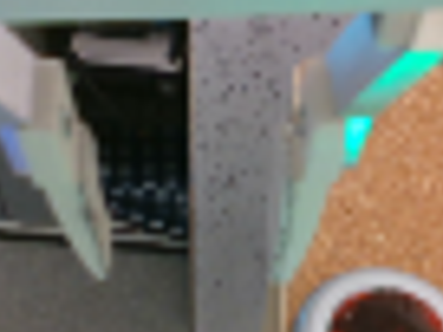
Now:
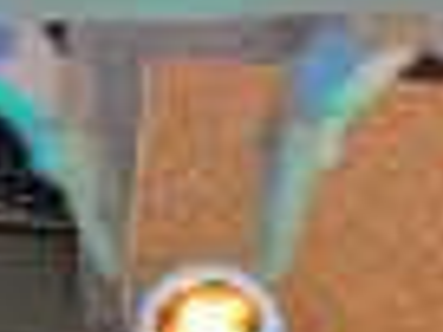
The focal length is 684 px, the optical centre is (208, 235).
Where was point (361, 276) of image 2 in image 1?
out of view
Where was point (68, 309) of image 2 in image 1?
[180, 327]
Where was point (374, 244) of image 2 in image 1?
out of view
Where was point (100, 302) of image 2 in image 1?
[213, 322]
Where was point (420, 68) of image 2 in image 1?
out of view
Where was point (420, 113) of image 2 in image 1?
out of view
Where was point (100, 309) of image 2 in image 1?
[213, 328]
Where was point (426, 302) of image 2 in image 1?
out of view
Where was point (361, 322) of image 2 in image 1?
out of view
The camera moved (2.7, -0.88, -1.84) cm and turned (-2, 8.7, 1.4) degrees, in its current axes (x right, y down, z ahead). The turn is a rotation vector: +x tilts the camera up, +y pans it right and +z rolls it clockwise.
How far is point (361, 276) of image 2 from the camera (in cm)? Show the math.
Match in image 1: out of view, so can't triangulate
Depth ≈ 34.7 cm
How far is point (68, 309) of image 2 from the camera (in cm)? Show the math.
Match in image 1: (180, 327)
Lens distortion: small
Without the rotation = (180, 327) rotated by (2, -8.7, -1.4) degrees = (77, 306)
Shift in x = 77 − 68 = 9 px, too small to triangulate
Depth ≈ 172.3 cm
